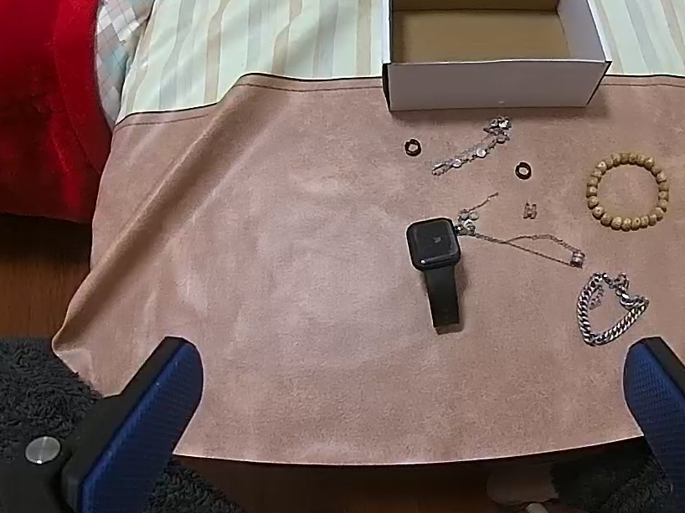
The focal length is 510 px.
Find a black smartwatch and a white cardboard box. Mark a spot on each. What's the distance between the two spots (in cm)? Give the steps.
Black smartwatch: pixel (431, 240), depth ≈ 34.9 cm
White cardboard box: pixel (473, 32), depth ≈ 47.2 cm
Difference across the image ≈ 19.1 cm
Depth difference = 47.2 - 34.9 = 12.3 cm
Total distance = √(difference across the image² + depth difference²) = √(19.1² + 12.3²) = 22.7 cm
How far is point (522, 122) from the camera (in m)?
0.435
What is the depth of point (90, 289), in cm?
35.4
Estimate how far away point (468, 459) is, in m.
0.333
